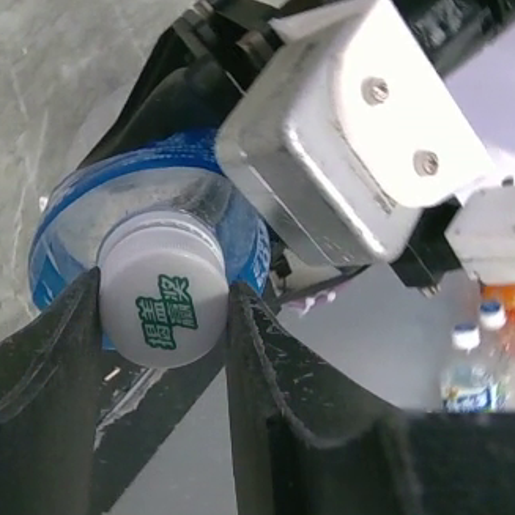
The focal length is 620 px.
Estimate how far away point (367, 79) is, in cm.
12.0
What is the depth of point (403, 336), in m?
0.672
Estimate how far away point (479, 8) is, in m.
0.190
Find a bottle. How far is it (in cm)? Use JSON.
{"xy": [471, 385], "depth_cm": 70.6}
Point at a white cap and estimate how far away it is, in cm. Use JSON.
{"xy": [185, 298], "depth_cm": 12.4}
